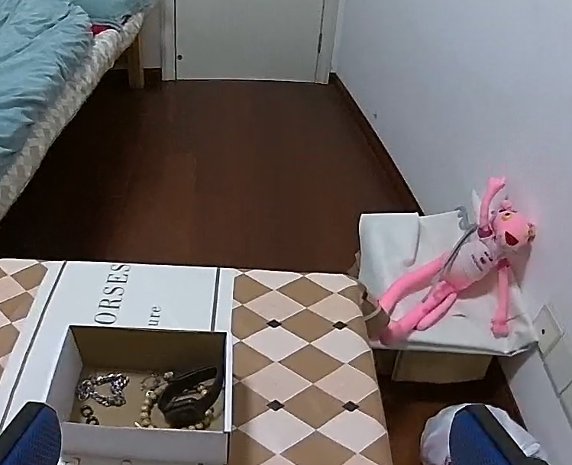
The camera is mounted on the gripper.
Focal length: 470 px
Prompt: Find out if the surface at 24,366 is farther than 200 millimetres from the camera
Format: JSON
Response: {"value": true}

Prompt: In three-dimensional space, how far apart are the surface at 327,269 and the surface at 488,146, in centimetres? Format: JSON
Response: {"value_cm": 57.1}

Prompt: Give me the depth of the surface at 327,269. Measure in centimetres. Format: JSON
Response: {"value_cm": 135.3}

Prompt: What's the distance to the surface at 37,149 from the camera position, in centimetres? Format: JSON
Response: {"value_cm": 94.9}

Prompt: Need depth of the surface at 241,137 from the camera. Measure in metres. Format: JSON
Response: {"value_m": 1.963}

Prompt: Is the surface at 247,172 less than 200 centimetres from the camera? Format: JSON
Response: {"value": true}

